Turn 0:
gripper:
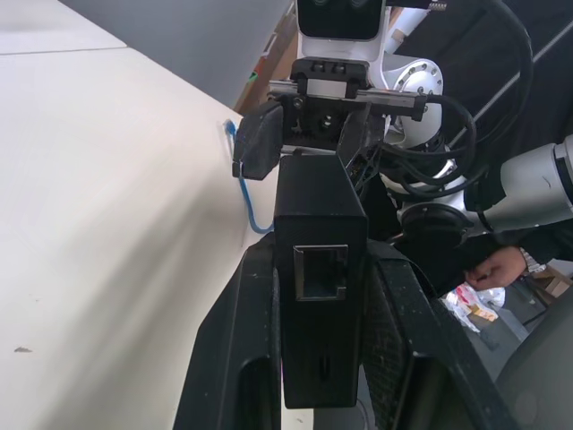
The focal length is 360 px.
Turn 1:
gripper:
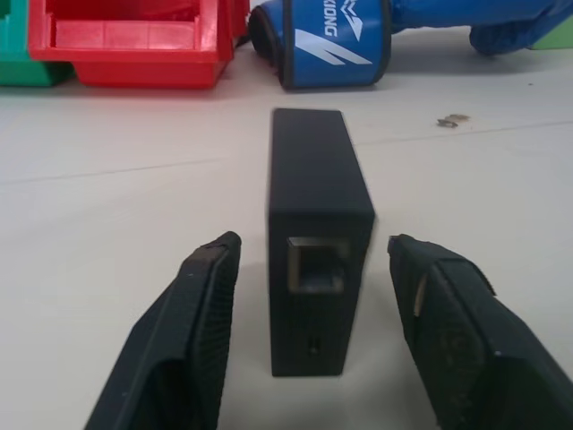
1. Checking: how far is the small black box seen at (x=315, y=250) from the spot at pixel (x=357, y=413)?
Approx. 4.5 centimetres.
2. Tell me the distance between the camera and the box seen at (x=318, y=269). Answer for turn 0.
Approx. 8.0 centimetres.
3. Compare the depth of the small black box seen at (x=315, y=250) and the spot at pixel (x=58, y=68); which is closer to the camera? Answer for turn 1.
The small black box seen at (x=315, y=250).
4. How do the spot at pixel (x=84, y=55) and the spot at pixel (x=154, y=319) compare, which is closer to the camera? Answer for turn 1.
The spot at pixel (x=154, y=319).
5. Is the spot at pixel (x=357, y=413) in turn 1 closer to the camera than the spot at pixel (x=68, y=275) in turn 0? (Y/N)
Y.
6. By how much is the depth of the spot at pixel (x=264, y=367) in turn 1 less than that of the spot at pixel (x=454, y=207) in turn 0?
23.5 centimetres.
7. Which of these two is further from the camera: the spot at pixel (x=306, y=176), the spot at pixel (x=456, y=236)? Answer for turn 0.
The spot at pixel (x=456, y=236).
